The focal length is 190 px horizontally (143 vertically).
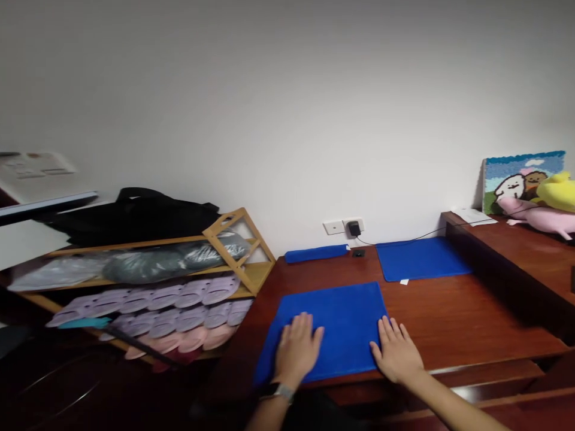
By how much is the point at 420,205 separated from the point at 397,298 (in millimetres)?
510

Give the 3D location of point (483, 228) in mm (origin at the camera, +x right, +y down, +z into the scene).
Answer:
(700, 66, 508)

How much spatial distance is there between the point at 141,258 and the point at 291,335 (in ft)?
1.927

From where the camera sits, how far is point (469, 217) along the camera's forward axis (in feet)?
1.895

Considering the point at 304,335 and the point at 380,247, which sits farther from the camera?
the point at 380,247

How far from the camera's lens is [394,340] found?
1.385ft

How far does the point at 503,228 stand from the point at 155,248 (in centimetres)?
123.1

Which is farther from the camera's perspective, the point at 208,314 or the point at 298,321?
the point at 208,314

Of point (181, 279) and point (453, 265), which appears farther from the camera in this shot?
point (181, 279)

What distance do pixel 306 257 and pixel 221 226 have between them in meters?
0.395

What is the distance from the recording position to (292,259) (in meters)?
0.955

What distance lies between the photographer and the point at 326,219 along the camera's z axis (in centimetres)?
85.3

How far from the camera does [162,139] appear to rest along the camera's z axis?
1394 mm

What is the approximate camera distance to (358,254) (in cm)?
83.2

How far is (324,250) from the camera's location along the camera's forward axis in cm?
90.5

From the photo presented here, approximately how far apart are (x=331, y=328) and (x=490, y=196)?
0.842m

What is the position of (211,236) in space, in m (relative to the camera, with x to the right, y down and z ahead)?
(-0.202, 0.081, 0.695)

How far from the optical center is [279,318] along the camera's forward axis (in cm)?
63.5

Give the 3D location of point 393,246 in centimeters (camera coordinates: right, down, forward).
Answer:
(46.4, 19.1, 78.0)

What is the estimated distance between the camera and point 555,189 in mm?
312

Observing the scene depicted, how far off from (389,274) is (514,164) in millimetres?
755
